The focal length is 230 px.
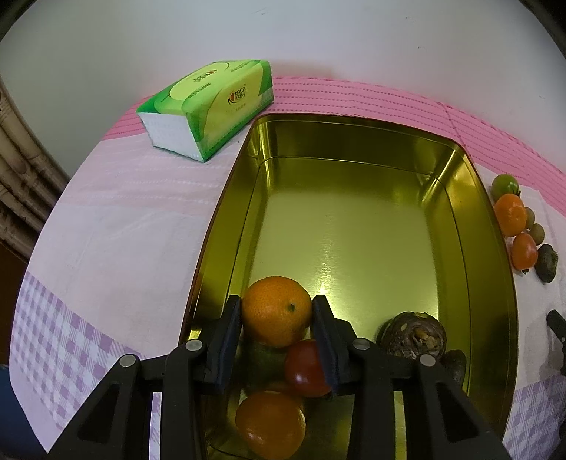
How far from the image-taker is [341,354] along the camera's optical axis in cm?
7.1

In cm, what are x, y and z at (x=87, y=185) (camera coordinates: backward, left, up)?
(-21.8, 25.9, 6.4)

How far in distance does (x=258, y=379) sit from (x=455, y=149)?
0.715 ft

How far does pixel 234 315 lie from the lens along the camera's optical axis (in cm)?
9.5

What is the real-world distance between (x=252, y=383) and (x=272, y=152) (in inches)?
6.78

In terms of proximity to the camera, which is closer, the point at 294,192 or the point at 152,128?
the point at 294,192

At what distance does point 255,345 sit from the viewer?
0.120m

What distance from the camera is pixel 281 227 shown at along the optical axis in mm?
160

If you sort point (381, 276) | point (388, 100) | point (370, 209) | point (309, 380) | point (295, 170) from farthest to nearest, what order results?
1. point (388, 100)
2. point (295, 170)
3. point (370, 209)
4. point (381, 276)
5. point (309, 380)

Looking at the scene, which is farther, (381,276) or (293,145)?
(293,145)

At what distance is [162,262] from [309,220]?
113mm

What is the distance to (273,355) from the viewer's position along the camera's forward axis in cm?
11.7

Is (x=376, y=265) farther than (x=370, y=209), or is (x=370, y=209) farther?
(x=370, y=209)

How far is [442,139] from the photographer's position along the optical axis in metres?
0.140

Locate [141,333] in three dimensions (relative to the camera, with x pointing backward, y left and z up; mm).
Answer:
(-125, 99, -71)

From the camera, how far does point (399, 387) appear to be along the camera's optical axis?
5.9 cm

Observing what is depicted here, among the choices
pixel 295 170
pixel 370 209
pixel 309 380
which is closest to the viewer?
pixel 309 380

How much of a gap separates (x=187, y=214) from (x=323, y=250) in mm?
110

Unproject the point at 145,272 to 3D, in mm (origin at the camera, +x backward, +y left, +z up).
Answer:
(-150, 105, -31)

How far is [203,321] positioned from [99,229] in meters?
0.171

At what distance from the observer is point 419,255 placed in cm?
14.2

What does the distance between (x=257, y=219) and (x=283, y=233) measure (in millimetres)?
22

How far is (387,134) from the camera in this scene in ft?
0.505
